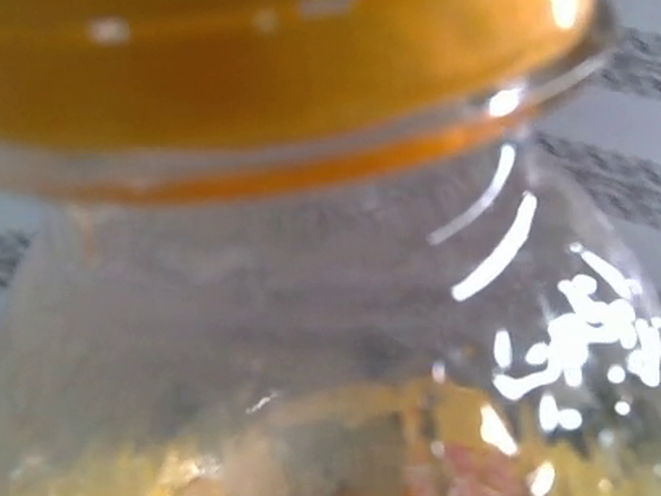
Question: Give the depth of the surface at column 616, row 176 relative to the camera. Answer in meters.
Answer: 0.700m

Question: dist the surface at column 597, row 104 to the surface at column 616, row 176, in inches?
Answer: 3.4in

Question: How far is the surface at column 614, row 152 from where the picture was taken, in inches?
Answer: 27.5in

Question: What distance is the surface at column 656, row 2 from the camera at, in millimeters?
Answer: 672mm

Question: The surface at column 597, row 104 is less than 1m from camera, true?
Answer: yep

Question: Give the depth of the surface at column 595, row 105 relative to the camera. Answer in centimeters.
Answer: 70.5cm

